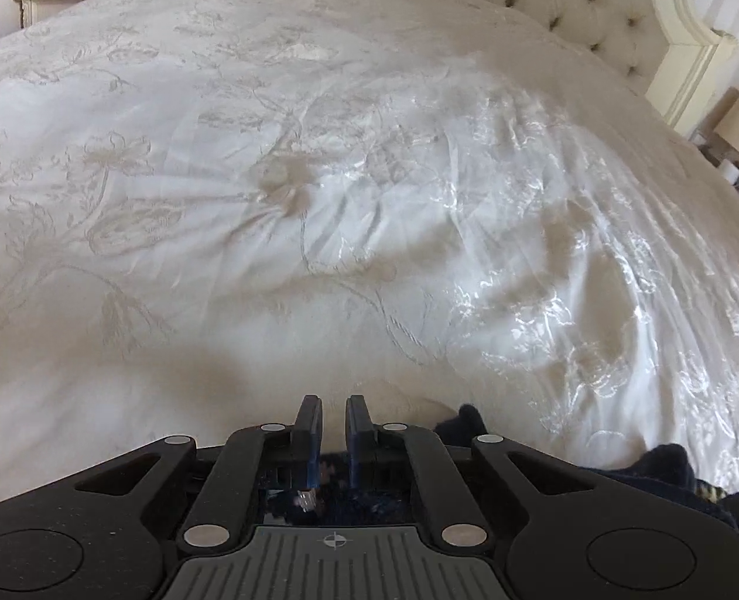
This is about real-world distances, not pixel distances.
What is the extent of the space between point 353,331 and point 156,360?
103 mm

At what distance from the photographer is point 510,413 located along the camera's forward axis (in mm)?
231

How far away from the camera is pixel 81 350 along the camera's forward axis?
6.66 inches

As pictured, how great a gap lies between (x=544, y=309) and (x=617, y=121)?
83.3cm

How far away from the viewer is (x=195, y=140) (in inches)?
11.77

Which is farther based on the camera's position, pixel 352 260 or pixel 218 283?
pixel 352 260

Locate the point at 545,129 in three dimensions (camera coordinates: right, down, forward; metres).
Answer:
(0.278, -0.264, 0.605)

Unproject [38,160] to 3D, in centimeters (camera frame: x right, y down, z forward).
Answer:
(-23.6, -10.4, 23.5)

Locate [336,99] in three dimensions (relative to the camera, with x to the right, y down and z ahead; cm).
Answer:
(-3.2, -21.3, 42.7)

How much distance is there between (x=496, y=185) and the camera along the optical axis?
0.413 metres

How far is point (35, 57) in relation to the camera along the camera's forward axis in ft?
1.028

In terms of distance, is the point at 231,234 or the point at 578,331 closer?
the point at 231,234

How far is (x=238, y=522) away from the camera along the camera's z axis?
0.059 metres

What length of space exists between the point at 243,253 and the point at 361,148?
0.180 meters

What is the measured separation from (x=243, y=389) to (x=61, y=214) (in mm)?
163

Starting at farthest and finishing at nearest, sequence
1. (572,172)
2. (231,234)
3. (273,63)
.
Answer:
(572,172), (273,63), (231,234)

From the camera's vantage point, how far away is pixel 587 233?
399 mm

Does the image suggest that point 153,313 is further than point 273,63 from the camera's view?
No

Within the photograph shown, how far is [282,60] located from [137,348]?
0.425 metres

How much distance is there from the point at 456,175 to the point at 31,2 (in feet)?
4.850

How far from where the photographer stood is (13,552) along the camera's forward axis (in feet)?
0.130

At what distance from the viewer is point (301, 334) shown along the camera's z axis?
21.8cm

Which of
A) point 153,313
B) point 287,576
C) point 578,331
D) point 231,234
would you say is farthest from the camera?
point 578,331
